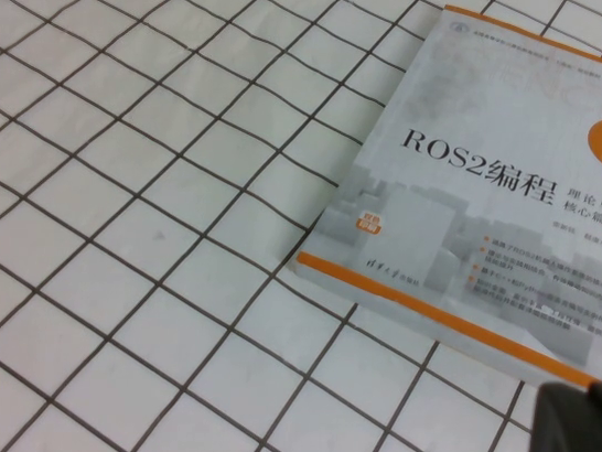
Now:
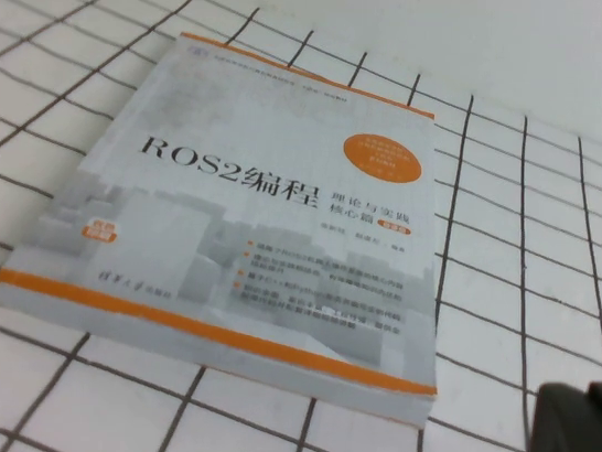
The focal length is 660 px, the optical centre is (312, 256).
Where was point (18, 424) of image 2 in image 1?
[309, 369]
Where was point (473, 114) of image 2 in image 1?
out of view
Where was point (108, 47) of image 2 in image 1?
[381, 24]
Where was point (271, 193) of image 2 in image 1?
[511, 188]
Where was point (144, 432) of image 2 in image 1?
[392, 388]
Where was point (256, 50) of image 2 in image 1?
[515, 12]
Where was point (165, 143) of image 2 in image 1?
[423, 136]
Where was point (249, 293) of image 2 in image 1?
[481, 287]
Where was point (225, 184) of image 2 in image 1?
[470, 178]
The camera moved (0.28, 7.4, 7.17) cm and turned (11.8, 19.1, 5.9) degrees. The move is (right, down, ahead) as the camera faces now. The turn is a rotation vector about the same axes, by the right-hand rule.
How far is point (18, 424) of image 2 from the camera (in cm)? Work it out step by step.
Same point in image 1: (309, 369)
Lens distortion: small
Corrected for the turn = (309, 369) rotated by (-11.8, -19.1, -5.9) degrees = (93, 541)
Parallax in y = 541 − 424 = 117 px
Pixels from centre = 541 − 256 = 285 px
Depth = (focal length × move down − pixels from centre × move ahead) / parallax = (660 × 7.4 − 285 × 7.17) / 117 = (4884 − 2043.45) / 117 = 2840.55 / 117 = 24.3 cm
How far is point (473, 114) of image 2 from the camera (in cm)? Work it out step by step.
Same point in image 1: out of view, so can't triangulate
Estimated depth ≈ 54.6 cm
